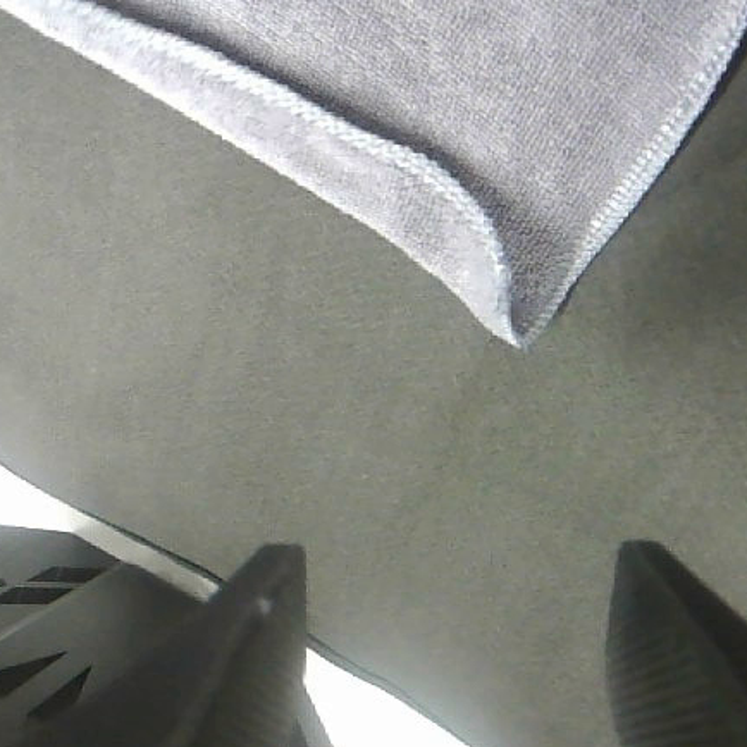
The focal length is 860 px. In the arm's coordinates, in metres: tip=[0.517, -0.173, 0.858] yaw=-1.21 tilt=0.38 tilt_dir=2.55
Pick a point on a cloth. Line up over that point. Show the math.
Cloth: at (493, 133)
Spot straight below the gripper: (585, 286)
Gap right in the picture ≈ -0.025 m
Gap up in the picture ≈ 0.033 m
Picture right, in the arm's axes = (cos(yaw), sin(yaw)) = (cos(-1.21), sin(-1.21)) = (0.353, -0.936)
Picture up, in the arm's axes = (-sin(yaw), cos(yaw)) = (0.936, 0.353)
Move = gap right × picture right + gap up × picture up = -0.025 × (0.353, -0.936) + 0.033 × (0.936, 0.353) = (0.022, 0.035) m
Target = tip + move = (0.517, -0.173) + (0.022, 0.035) = (0.539, -0.138) m
Distance to move = √(0.022² + 0.035²) = 0.041 m
Lined up before the move (within 0.02 m)? 0.041 ≥ 0.02, so no
